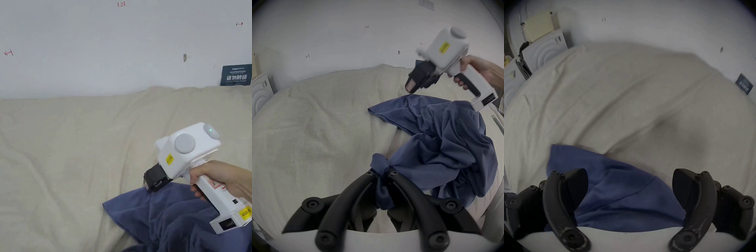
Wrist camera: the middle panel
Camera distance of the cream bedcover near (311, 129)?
Depth: 21.4 centimetres.
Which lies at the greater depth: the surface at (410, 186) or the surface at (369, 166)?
That's the surface at (369, 166).
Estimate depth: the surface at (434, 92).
38.7 centimetres from the camera.
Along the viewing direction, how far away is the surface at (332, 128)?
Its depth is about 21.9 centimetres.
